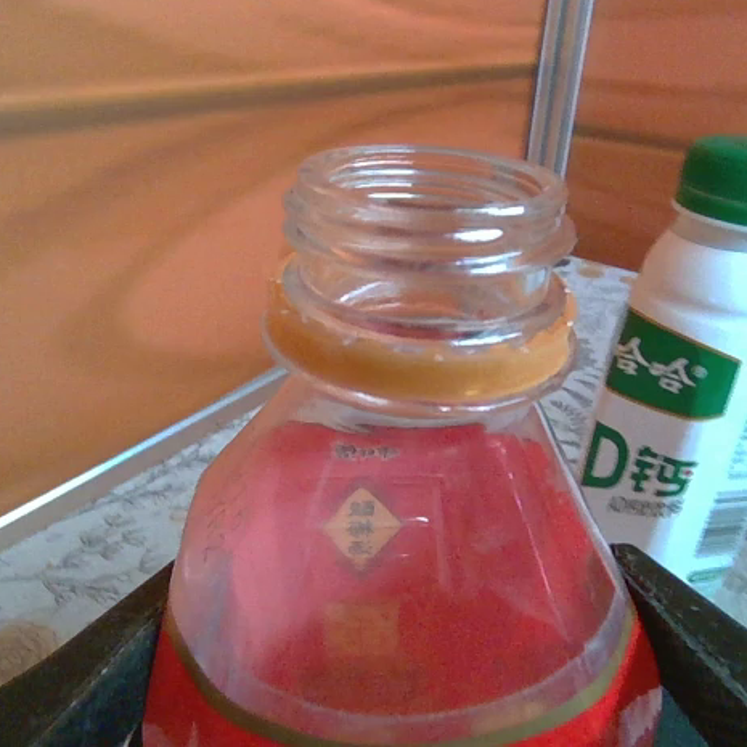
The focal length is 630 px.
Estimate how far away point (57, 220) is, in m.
0.317
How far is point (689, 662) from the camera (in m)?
0.066
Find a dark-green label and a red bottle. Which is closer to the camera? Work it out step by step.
Dark-green label: at (662, 370), depth ≈ 18.9 cm
Red bottle: at (394, 577), depth ≈ 6.6 cm
Compare the depths: 6.6 < 18.9
Answer: red bottle
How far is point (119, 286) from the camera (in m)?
0.357
